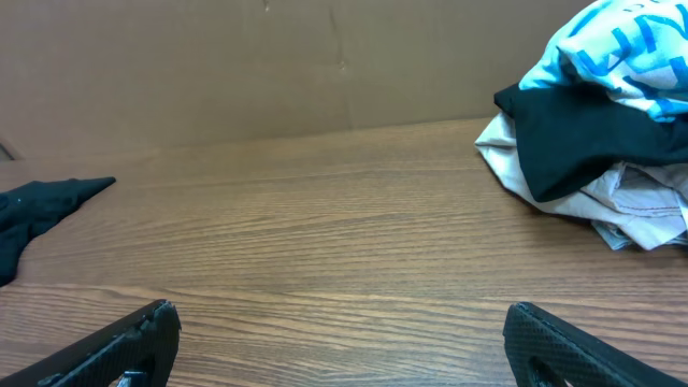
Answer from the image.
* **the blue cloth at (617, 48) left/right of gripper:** Right
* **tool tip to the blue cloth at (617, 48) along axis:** 0.23 m
